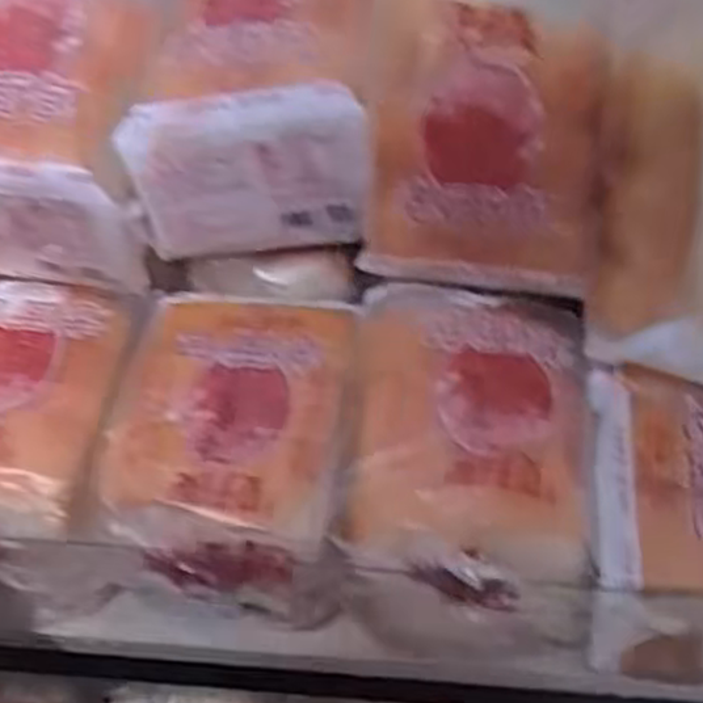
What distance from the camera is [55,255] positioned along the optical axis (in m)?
0.575

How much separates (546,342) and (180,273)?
24.2 cm

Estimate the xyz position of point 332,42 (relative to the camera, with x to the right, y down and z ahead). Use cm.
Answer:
(-1.1, -17.7, 54.0)

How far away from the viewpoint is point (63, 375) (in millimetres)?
552

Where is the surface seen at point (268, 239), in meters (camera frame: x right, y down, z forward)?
(-0.053, -0.071, 0.596)

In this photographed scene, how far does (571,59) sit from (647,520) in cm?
23.9

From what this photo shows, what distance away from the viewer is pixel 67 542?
508 mm

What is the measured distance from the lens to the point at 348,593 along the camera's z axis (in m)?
0.515

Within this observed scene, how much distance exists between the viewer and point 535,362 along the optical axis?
1.752 ft

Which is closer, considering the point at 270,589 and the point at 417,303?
the point at 270,589

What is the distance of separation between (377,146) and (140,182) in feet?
0.478

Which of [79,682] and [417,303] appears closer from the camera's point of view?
[417,303]

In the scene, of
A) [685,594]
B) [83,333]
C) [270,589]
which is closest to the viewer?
[685,594]

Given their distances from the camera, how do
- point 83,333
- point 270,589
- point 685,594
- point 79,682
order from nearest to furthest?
1. point 685,594
2. point 270,589
3. point 83,333
4. point 79,682

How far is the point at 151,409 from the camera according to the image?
1.787 ft

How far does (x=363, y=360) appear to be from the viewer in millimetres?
557

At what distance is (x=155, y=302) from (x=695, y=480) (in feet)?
1.125

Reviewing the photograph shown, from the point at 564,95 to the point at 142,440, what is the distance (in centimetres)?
29.7

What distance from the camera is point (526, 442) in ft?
1.613

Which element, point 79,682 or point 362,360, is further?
point 79,682

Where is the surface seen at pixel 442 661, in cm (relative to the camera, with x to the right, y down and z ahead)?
(5.3, 17.9, 54.0)

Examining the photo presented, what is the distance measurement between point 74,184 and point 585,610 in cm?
36.0

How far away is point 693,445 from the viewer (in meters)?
0.510
